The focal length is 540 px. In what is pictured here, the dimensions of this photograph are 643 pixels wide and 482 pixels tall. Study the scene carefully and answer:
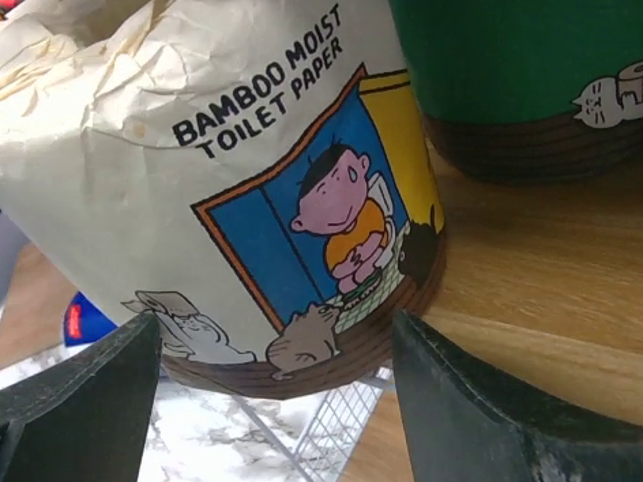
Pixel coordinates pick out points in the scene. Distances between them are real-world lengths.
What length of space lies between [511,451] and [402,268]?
0.081 meters

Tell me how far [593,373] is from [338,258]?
0.247 ft

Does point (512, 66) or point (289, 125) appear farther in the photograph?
point (512, 66)

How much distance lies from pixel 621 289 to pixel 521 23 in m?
0.080

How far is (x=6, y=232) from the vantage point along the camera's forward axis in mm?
773

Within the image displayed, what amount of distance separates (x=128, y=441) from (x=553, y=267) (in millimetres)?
131

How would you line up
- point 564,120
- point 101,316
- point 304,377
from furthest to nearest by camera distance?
point 101,316 > point 564,120 > point 304,377

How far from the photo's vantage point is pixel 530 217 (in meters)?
0.184

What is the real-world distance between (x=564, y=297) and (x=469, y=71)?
2.95 inches

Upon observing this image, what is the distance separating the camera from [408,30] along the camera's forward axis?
17.6 centimetres

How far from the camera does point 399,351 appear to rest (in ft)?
0.441

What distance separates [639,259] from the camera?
0.522 ft

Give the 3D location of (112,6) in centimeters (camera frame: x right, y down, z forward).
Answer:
(-5.6, -6.3, 14.1)

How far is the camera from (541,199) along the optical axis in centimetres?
18.7

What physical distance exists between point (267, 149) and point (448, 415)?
0.059 metres

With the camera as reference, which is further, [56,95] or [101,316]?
[101,316]

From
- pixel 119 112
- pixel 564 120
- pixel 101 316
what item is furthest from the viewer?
pixel 101 316

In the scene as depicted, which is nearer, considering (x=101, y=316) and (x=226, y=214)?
(x=226, y=214)

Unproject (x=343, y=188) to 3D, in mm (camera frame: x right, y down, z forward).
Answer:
(5, -12, 121)

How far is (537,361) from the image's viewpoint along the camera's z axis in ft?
0.490

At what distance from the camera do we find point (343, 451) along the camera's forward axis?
41.5 cm

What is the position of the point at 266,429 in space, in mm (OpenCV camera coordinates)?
(-46, 156, 435)

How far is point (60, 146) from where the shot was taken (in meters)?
0.097
